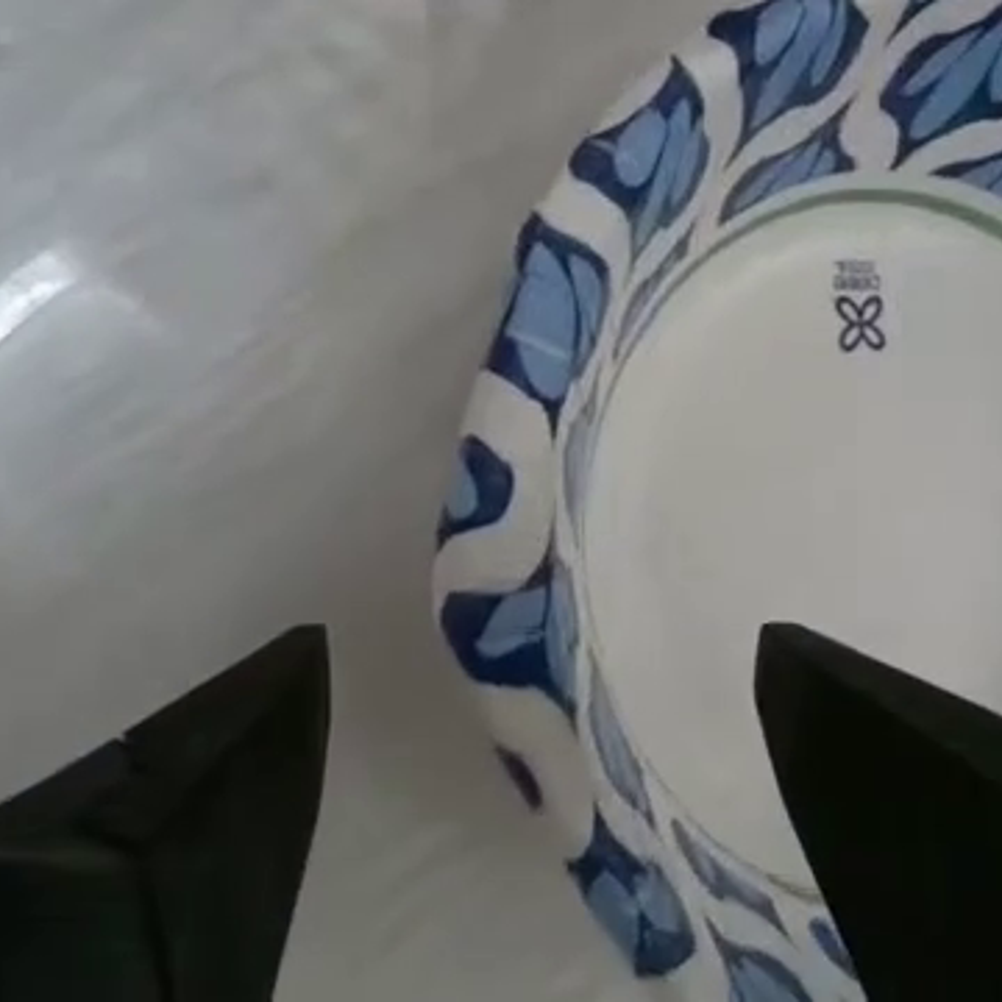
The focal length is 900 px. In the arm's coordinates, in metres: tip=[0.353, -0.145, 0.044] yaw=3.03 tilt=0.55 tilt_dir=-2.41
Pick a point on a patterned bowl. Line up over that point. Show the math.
Patterned bowl: pixel (911, 388)
Spot straight below the gripper: (547, 666)
Gap right in the picture ~ 0.084 m
Gap up in the picture ~ 0.044 m
Picture right, in the arm's axes = (cos(yaw), sin(yaw)) = (cos(3.03), sin(3.03)) = (-0.994, 0.111)
Picture up, in the arm's axes = (-sin(yaw), cos(yaw)) = (-0.111, -0.994)
Move = gap right * picture right + gap up * picture up = 0.084 * (-0.994, 0.111) + 0.044 * (-0.111, -0.994) = (-0.088, -0.034) m
Target = tip + move = (0.353, -0.145) + (-0.088, -0.034) = (0.265, -0.179) m
Distance to move = sqrt((-0.088)**2 + (-0.034)**2) = 0.094 m
Lined up to begin with (within 0.02 m)? 0.094 >= 0.02, so no
